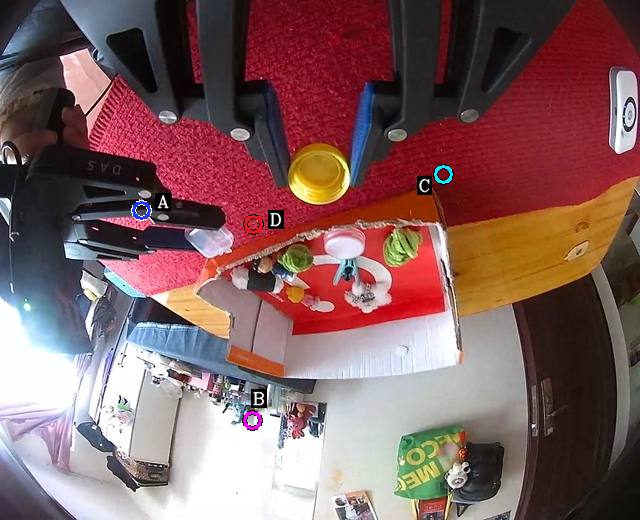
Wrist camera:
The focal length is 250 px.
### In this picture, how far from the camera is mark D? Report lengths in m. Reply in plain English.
Roughly 0.247 m from the viewpoint.

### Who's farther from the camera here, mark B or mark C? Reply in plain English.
Mark B lies farther out.

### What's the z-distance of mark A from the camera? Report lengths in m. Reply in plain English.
About 0.113 m.

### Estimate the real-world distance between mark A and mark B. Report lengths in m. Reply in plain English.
~1.689 m

